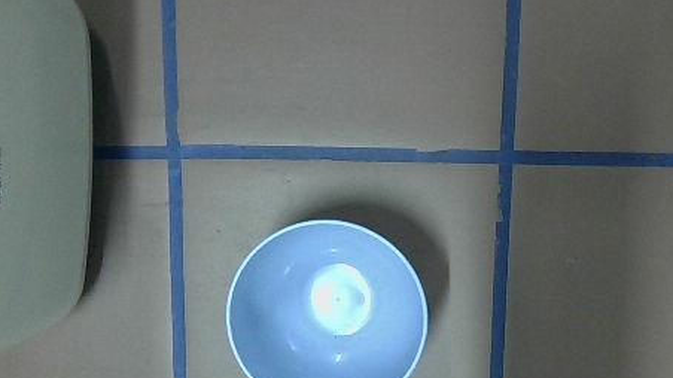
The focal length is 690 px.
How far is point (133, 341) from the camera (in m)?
0.507
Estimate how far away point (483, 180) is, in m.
0.476
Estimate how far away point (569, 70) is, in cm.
46.2
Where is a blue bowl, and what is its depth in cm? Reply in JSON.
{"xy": [325, 316], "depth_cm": 49.1}
